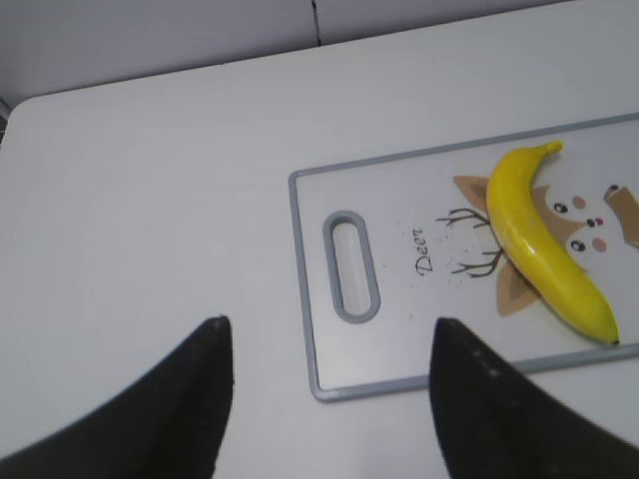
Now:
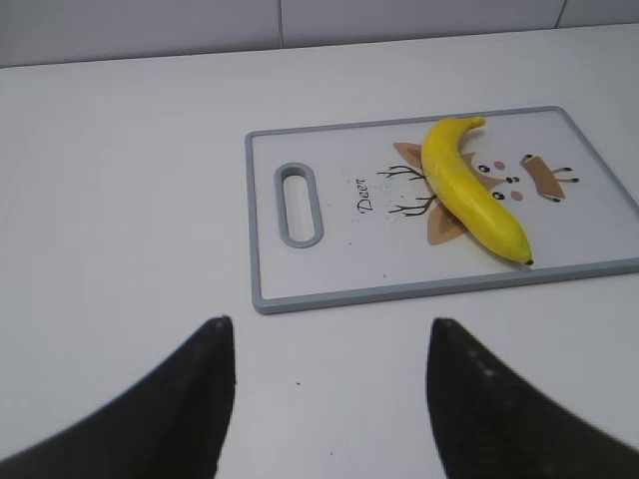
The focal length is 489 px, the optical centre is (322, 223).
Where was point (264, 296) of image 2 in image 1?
[322, 385]
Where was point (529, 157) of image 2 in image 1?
[614, 188]
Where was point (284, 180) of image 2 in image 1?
[333, 232]
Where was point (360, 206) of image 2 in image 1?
[419, 265]
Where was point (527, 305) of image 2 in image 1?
[610, 391]
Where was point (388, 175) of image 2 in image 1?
[449, 222]
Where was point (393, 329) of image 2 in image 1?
hidden
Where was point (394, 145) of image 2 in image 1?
[455, 179]
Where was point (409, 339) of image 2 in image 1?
hidden
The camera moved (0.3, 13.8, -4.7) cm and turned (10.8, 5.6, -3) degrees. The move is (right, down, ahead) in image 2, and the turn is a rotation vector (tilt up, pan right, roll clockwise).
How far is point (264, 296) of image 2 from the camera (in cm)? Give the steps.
In image 1: (322, 385)
Lens distortion: small
Corrected for the turn = (322, 385) rotated by (-10.8, -5.6, 3) degrees = (260, 495)
Disparity in y = 495 - 296 = 199 px
Pixels from centre = 495 - 223 = 272 px
Depth = (focal length × move down - pixels from centre × move ahead) / disparity = (489 × 13.8 - 272 × (-4.7)) / 199 = (6748.2 - (-1278.4)) / 199 = 8026.6 / 199 = 40.3 cm
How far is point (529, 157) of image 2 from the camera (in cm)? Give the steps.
In image 1: (614, 188)
Lens distortion: small
Corrected for the turn = (614, 188) rotated by (-10.8, -5.6, 3) degrees = (553, 293)
Disparity in y = 293 - 157 = 136 px
Pixels from centre = 293 - 223 = 70 px
Depth = (focal length × move down - pixels from centre × move ahead) / disparity = (489 × 13.8 - 70 × (-4.7)) / 136 = (6748.2 - (-329)) / 136 = 7077.2 / 136 = 52.0 cm
